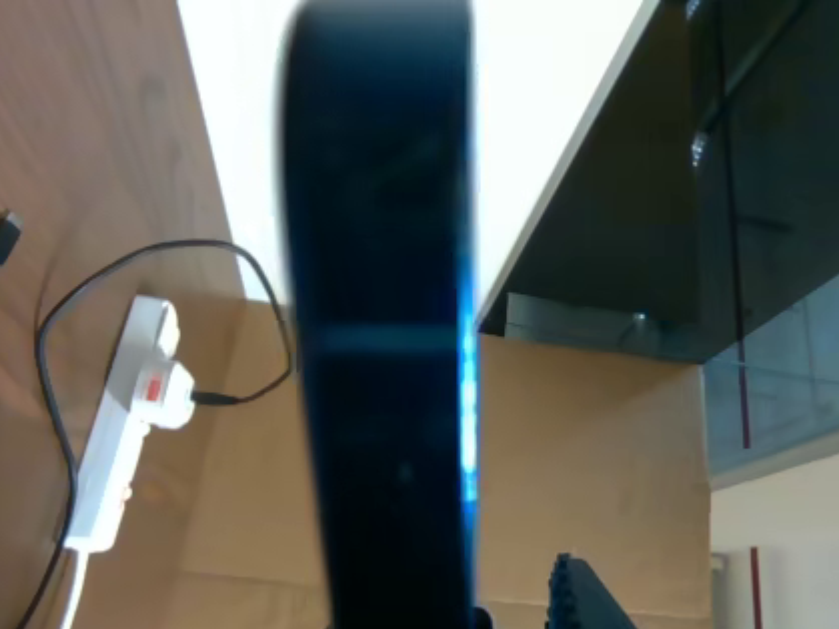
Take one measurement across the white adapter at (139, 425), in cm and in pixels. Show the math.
Real size: about 20.6 cm
Opposite edges: (101, 551), (176, 310)
Size in pixels = sqrt((176 - 101)^2 + (551 - 310)^2) = 252 px
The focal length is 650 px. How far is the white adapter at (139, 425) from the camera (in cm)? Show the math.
Distance from the camera = focal length * real size / size in pixels = 650 * 20.6 / 252 = 53.1 cm
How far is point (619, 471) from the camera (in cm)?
101.4
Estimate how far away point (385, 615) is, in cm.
6.0
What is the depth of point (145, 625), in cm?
76.2
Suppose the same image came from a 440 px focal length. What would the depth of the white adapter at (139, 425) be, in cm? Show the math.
Distance from the camera = focal length * real size / size in pixels = 440 * 20.6 / 252 = 36.0 cm
